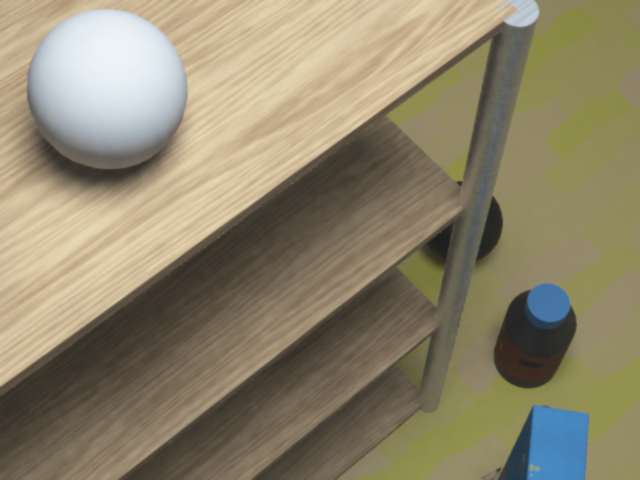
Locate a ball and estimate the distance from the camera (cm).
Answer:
(107, 89), 38.4 cm

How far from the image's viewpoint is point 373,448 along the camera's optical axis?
0.868 meters

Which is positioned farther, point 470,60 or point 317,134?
point 470,60

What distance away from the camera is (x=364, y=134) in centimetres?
62.0

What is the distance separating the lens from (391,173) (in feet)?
1.998

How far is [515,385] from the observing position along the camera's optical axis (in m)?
0.890

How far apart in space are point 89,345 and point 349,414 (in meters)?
0.348

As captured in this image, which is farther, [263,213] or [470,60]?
[470,60]

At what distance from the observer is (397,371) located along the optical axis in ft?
2.920

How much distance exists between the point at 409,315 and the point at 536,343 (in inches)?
5.04

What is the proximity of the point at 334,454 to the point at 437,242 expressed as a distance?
0.183 metres

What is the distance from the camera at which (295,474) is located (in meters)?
0.853

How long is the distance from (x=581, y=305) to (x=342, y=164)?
1.245 feet

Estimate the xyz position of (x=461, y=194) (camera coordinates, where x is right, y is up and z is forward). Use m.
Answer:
(0.073, 0.024, 0.592)

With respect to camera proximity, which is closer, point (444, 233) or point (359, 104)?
point (359, 104)

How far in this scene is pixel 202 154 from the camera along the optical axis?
0.432 m

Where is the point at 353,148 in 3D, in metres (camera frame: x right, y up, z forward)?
(0.018, 0.049, 0.616)

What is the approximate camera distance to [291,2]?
0.465 meters
